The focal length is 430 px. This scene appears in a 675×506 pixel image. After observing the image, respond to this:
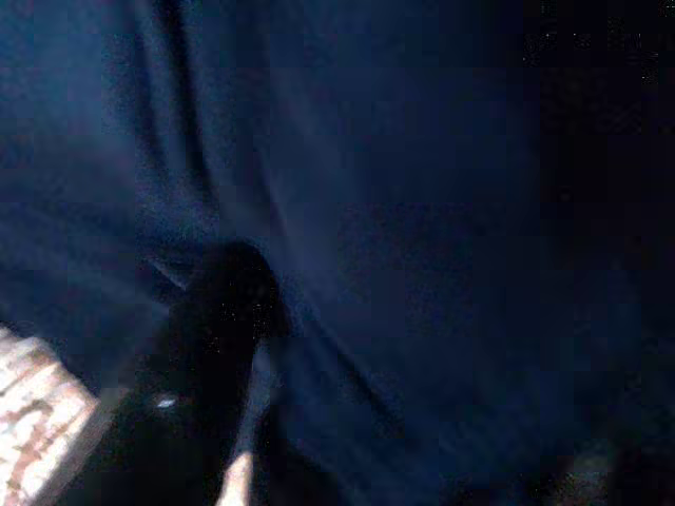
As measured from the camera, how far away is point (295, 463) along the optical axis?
2.98 inches

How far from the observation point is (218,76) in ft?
0.224

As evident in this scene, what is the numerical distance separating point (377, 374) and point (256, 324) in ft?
0.099

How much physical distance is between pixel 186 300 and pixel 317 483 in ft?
0.130

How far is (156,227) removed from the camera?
79 millimetres

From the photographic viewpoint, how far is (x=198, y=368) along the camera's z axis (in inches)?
2.39

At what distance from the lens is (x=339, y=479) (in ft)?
0.249

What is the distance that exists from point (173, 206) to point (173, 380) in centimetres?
3.2

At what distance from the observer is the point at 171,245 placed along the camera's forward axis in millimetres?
80

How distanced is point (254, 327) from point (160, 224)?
0.087 feet

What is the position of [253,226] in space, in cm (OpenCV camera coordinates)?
(-1.4, -0.4, 6.9)

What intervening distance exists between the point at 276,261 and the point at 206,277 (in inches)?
0.78

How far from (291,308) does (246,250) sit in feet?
0.049

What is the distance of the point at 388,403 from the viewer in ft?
0.221

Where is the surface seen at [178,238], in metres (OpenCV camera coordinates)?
(-0.030, -0.002, 0.078)

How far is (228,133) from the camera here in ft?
0.245

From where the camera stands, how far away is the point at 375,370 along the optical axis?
0.066m

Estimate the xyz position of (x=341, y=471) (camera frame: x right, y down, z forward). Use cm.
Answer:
(0.0, 3.9, 7.5)
